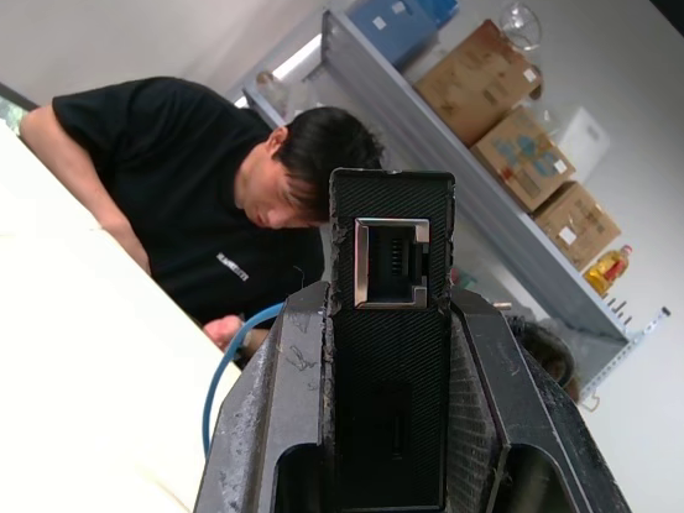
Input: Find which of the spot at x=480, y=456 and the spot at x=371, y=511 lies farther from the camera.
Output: the spot at x=371, y=511
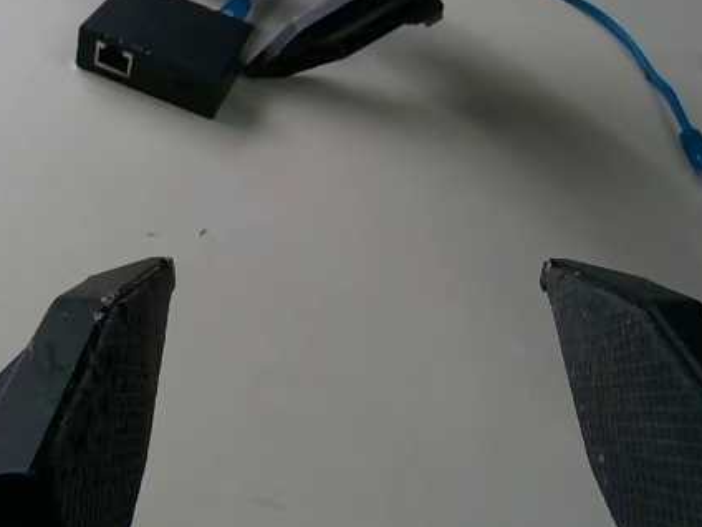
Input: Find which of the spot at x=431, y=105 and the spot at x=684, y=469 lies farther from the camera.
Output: the spot at x=431, y=105
